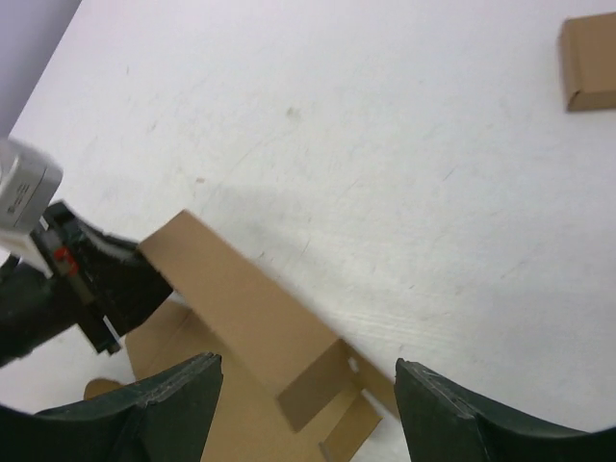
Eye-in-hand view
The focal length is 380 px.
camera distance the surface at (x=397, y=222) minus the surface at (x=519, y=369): 6.6 centimeters.
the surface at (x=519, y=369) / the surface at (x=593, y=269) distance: 9.3 centimeters.
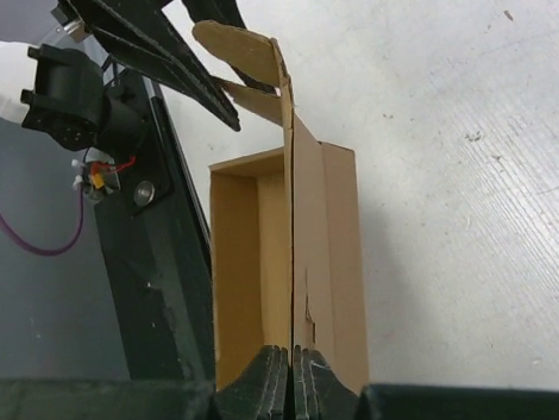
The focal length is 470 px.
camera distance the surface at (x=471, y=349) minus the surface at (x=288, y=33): -15.3 centimeters.
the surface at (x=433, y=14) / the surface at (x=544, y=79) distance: 11.8 centimeters.
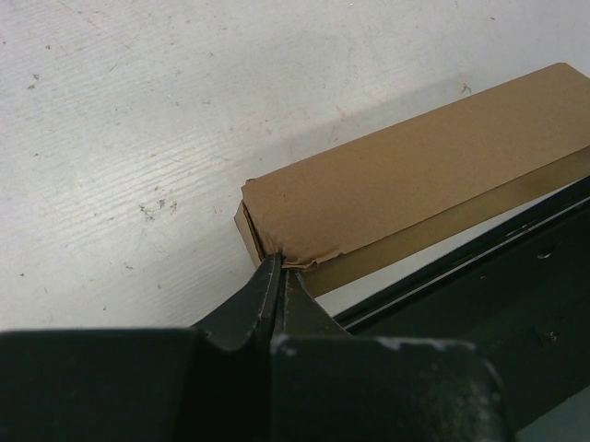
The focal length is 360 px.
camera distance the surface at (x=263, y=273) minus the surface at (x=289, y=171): -4.7 centimeters.
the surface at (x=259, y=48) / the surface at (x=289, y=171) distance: 12.1 centimeters.
